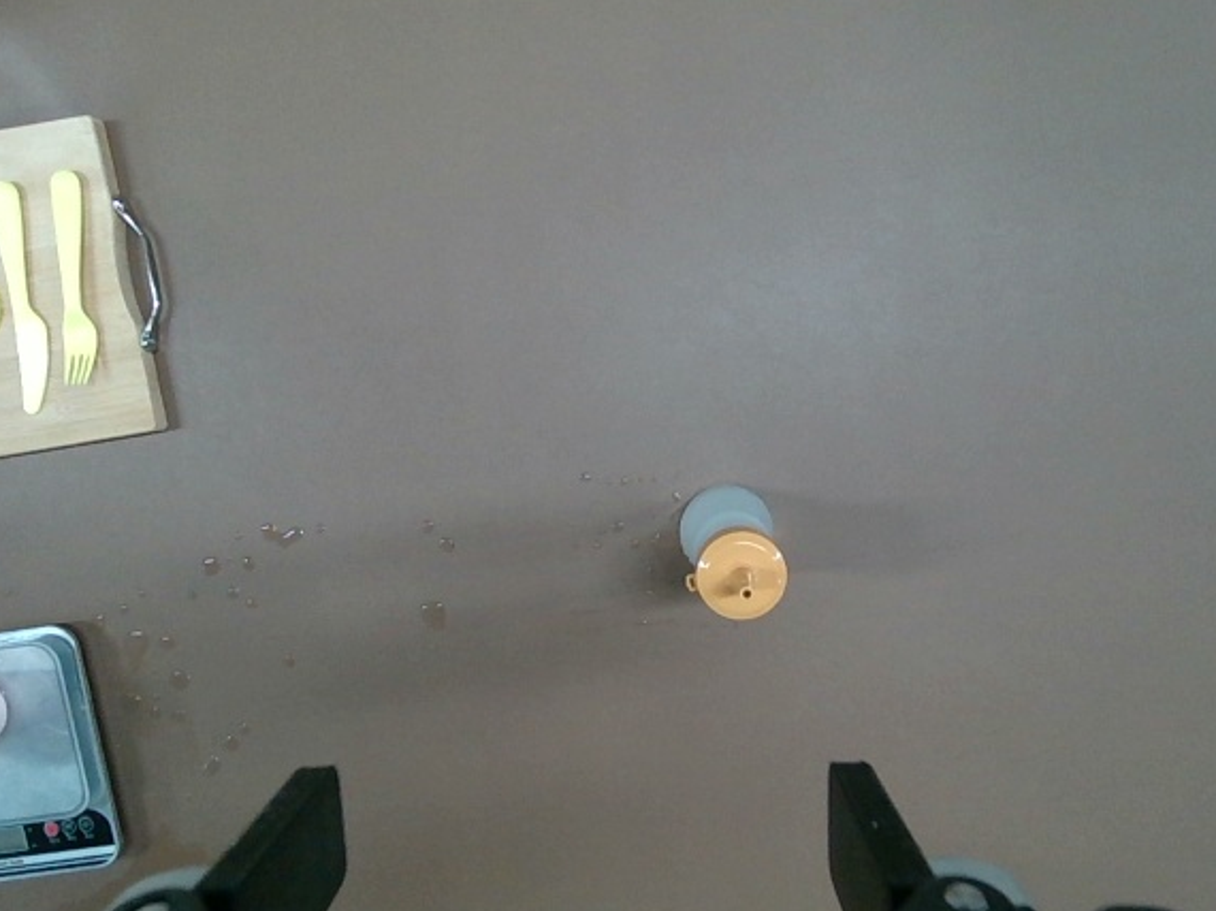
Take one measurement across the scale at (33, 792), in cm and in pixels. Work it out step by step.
Real size ≈ 20.2 cm
Opposite edges: (9, 631), (40, 872)
Size in pixels = √((40 - 9)² + (872 - 631)²) = 243 px
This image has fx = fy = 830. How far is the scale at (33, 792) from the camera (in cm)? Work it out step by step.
Depth = focal length × real size / size in pixels = 830 × 20.2 / 243 = 69.0 cm
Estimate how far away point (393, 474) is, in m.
0.647
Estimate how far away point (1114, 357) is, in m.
0.613
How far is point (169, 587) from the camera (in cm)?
66.4
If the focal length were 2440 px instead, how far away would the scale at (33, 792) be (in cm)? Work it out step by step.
Depth = focal length × real size / size in pixels = 2440 × 20.2 / 243 = 202.8 cm
